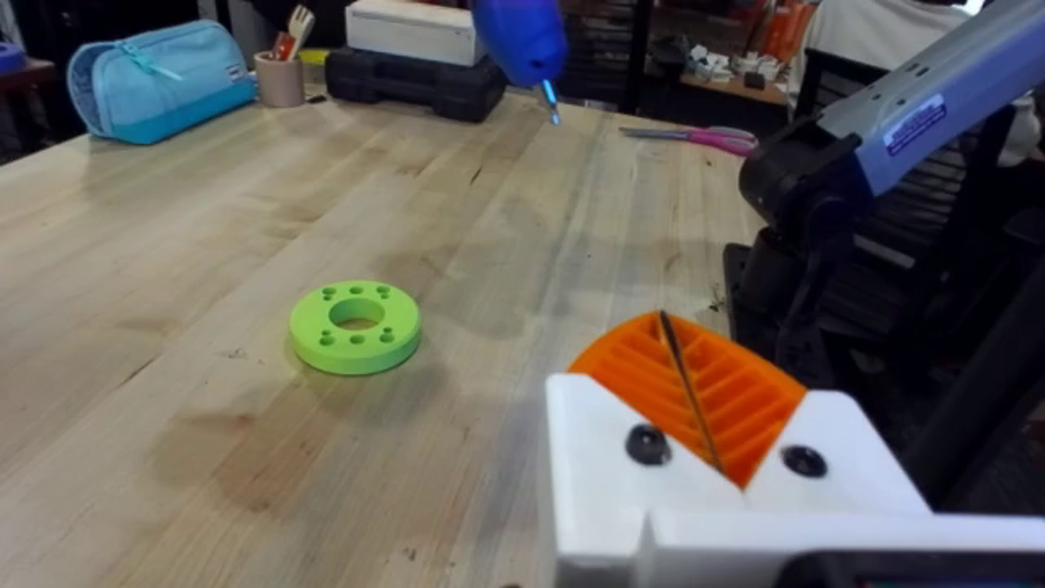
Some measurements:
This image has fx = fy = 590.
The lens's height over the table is 278 millimetres.
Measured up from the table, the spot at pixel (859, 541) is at 219 millimetres.
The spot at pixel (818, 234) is 101 millimetres above the table.
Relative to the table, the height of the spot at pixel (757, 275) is 44 millimetres.
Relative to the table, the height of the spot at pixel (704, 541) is 218 millimetres.
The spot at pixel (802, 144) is 149 millimetres above the table.
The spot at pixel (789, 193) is 127 millimetres above the table.
